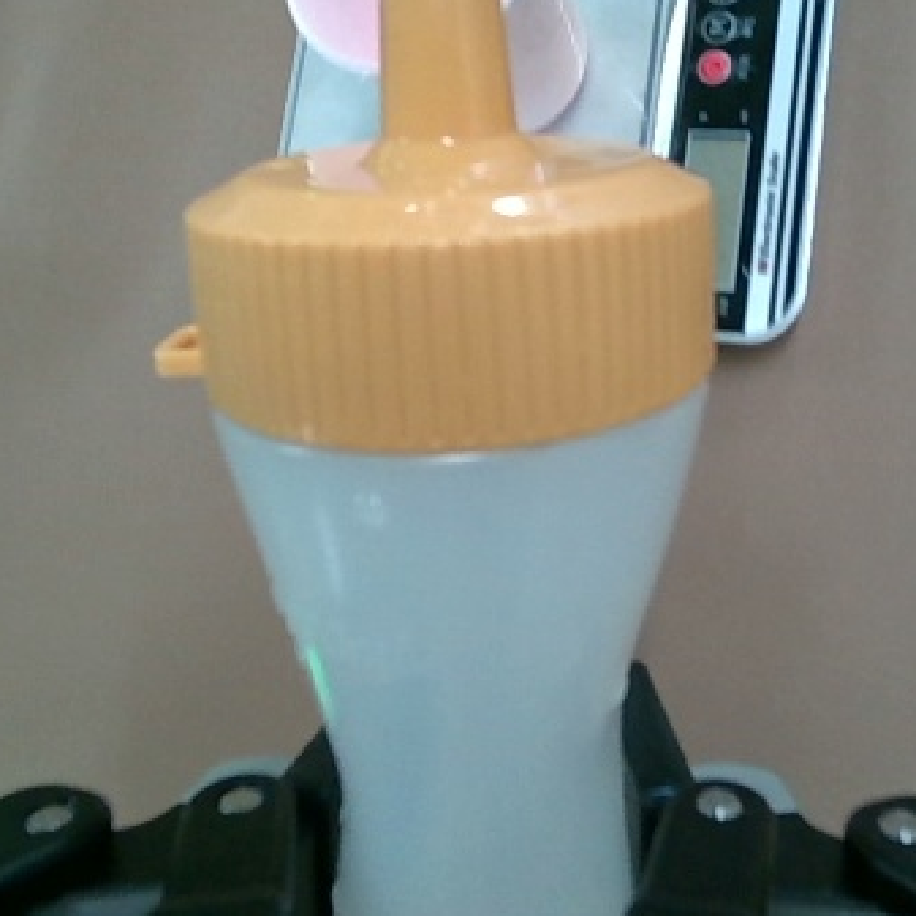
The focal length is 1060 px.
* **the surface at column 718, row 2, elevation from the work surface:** 0.02 metres.
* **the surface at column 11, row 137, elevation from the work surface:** 0.00 metres.
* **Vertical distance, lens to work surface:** 0.36 metres.
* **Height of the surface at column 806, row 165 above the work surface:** 0.02 metres.
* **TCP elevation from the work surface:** 0.20 metres.
